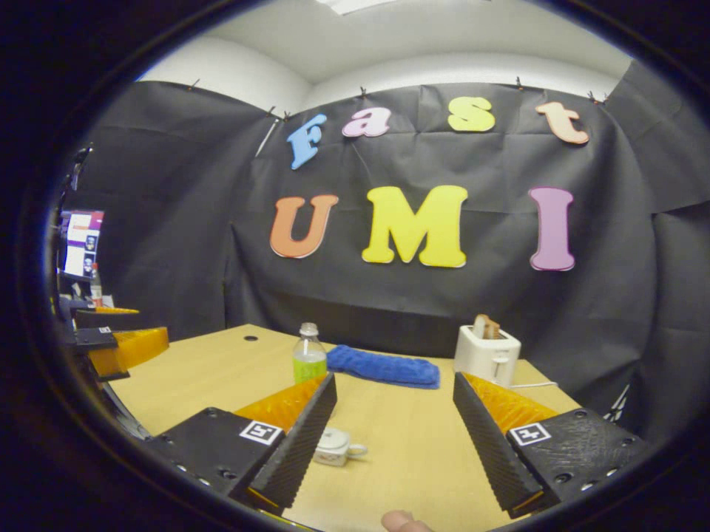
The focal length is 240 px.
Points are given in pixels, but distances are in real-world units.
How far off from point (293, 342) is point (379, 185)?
750 mm

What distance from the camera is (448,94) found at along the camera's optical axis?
79.0 centimetres

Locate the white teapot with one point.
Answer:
(338, 447)

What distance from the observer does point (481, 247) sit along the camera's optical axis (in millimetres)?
659

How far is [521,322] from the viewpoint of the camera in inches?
23.06

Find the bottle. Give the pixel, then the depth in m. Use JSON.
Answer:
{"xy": [308, 355], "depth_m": 0.384}

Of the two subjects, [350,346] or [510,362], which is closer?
[510,362]

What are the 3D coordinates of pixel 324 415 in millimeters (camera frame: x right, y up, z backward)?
(-22, -96, -111)

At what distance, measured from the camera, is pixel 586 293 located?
0.455m

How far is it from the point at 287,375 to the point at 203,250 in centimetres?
86.4

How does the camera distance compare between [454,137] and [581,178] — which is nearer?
[581,178]

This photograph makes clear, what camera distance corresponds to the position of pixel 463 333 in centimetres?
58.7

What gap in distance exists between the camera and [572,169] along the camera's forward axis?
486 millimetres

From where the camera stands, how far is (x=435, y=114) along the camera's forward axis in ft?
2.631

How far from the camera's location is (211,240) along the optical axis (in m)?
1.065

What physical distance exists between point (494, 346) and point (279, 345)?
703mm

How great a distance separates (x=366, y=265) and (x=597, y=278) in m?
0.793

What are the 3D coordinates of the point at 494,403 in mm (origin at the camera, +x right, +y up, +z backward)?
(65, -79, -84)

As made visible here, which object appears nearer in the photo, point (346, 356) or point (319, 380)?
point (319, 380)
